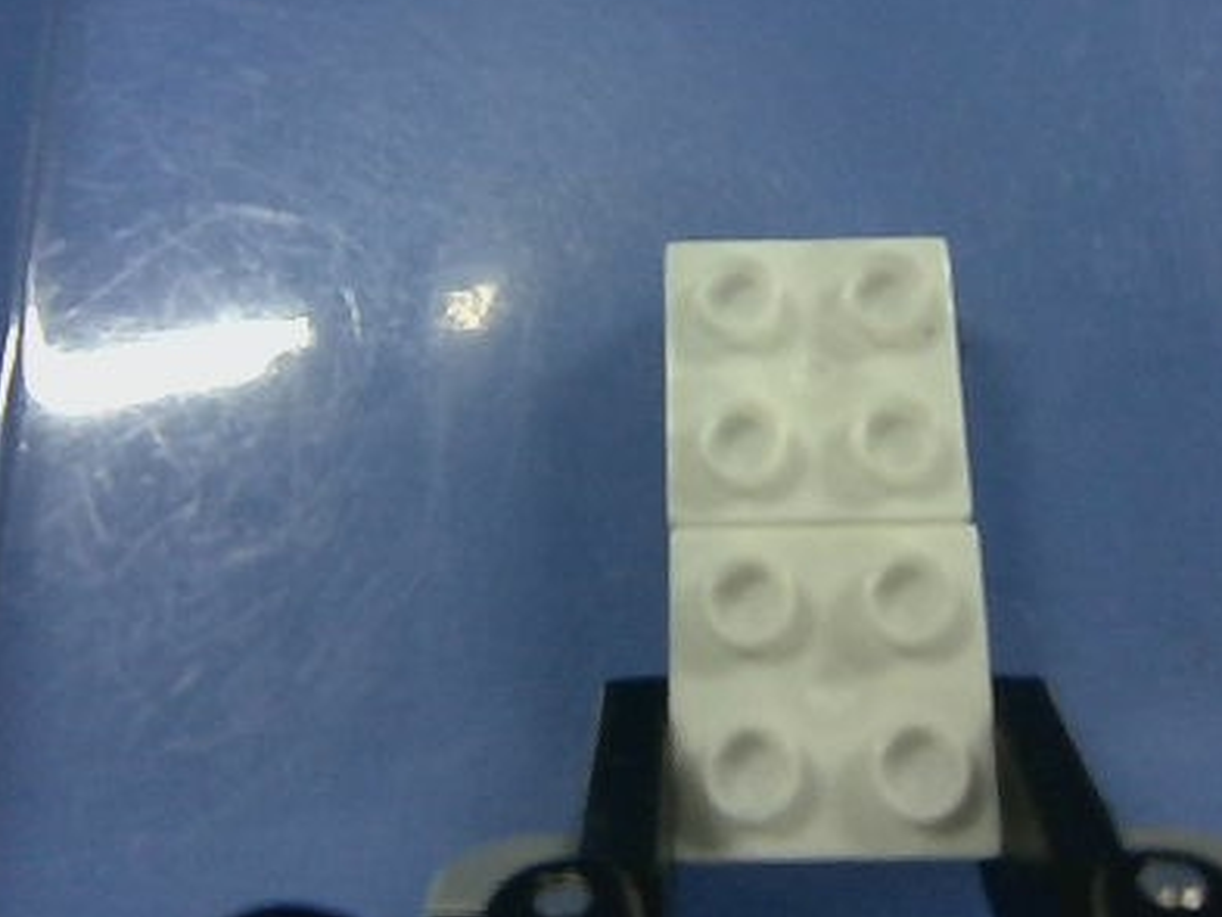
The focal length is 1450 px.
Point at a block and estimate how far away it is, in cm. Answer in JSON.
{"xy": [813, 365], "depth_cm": 15.6}
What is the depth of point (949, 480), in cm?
15.1
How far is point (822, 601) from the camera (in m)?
0.146
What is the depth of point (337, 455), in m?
0.172
